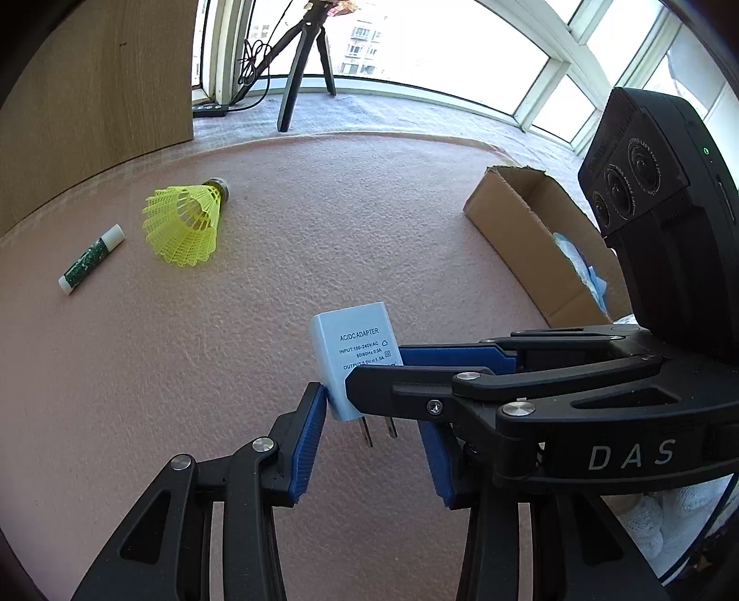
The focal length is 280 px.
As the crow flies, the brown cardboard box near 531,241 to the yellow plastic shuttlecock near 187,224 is 297mm.
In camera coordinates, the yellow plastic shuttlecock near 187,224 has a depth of 178mm.
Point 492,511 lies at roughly 47mm from the camera.
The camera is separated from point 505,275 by 262mm.
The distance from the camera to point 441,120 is 465mm.
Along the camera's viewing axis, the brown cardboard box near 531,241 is 231mm out.
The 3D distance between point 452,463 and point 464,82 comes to 823mm.
